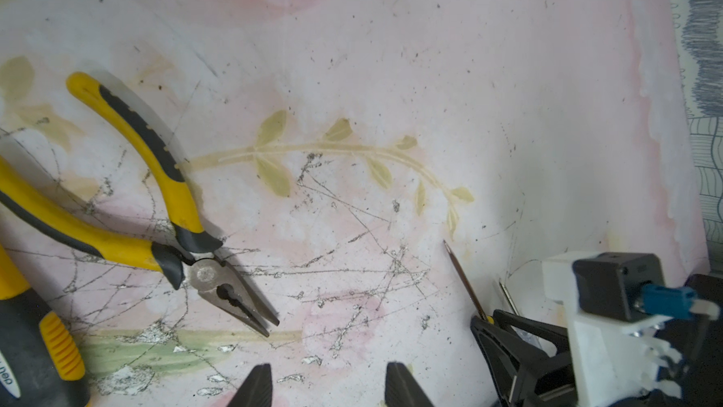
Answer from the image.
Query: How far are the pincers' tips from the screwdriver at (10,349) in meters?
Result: around 0.146 m
